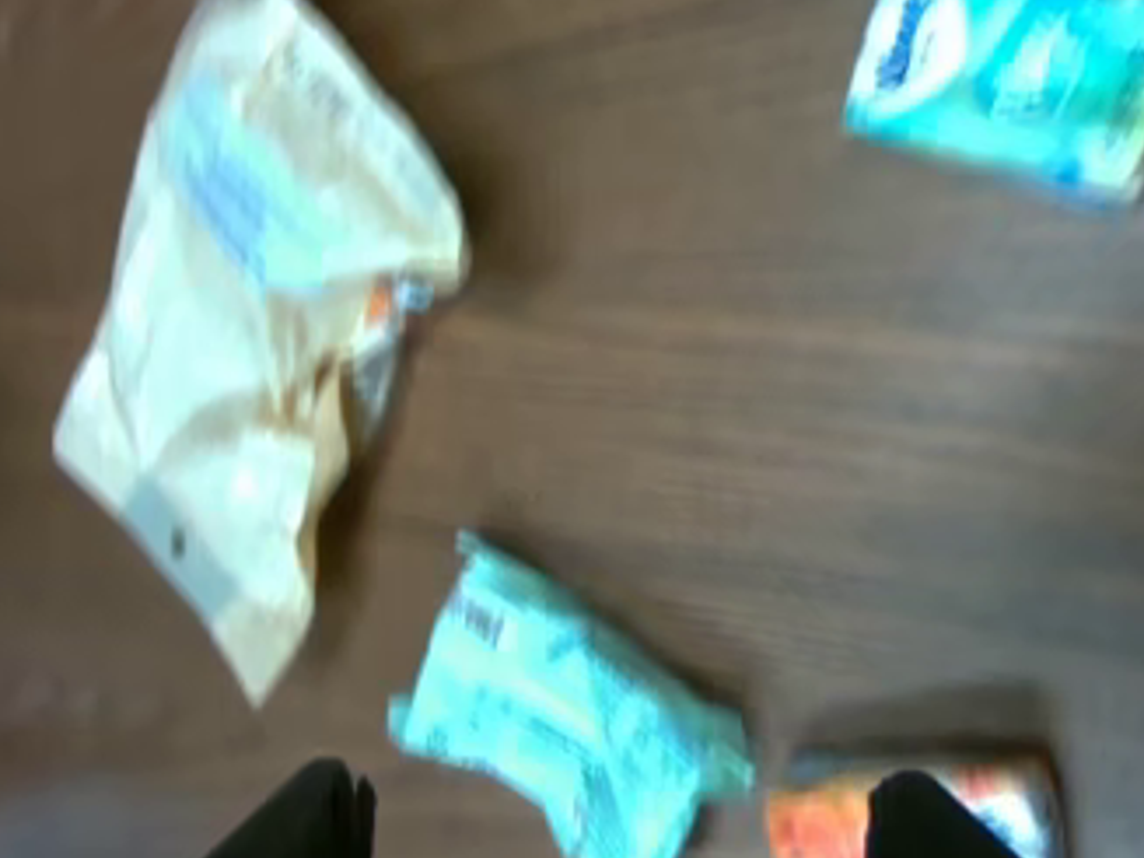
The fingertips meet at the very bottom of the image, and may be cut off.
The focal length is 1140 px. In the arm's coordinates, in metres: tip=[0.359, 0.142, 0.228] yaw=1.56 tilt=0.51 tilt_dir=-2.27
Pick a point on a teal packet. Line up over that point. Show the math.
Teal packet: pixel (1019, 78)
Spot straight below the gripper: (995, 450)
Offset right in the picture ≈ 0.006 m
Offset up in the picture ≈ 0.094 m
Picture right, in the arm's axes = (cos(yaw), sin(yaw)) = (cos(1.56), sin(1.56)) = (0.011, 1.000)
Picture up, in the arm's axes = (-sin(yaw), cos(yaw)) = (-1.000, 0.011)
Move = offset right * picture right + offset up * picture up = 0.006 * (0.011, 1.000) + 0.094 * (-1.000, 0.011) = (-0.094, 0.007) m
New position = tip + move = (0.359, 0.142) + (-0.094, 0.007) = (0.265, 0.149) m
Length of the move = sqrt((-0.094)^2 + 0.007^2) = 0.094 m
Lined up to begin with (within 0.02 m)? 0.094 >= 0.02, so no
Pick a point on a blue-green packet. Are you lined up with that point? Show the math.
Blue-green packet: pixel (544, 709)
Spot straight below the gripper: (995, 450)
Offset right in the picture ≈ -0.130 m
Offset up in the picture ≈ -0.086 m
Picture right, in the arm's axes = (cos(yaw), sin(yaw)) = (cos(1.56), sin(1.56)) = (0.011, 1.000)
Picture up, in the arm's axes = (-sin(yaw), cos(yaw)) = (-1.000, 0.011)
Move = offset right * picture right + offset up * picture up = -0.130 * (0.011, 1.000) + (-0.086) * (-1.000, 0.011) = (0.085, -0.131) m
New position = tip + move = (0.359, 0.142) + (0.085, -0.131) = (0.444, 0.011) m
Length of the move = sqrt(0.085^2 + (-0.131)^2) = 0.156 m
Lined up (within 0.02 m)? 0.156 >= 0.02, so no
